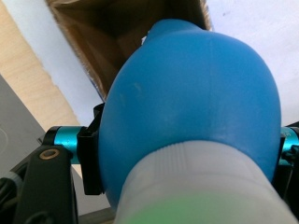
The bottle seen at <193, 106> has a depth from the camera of 3.0 inches.
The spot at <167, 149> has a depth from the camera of 2.8 inches.
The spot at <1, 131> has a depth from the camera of 42.8 inches.
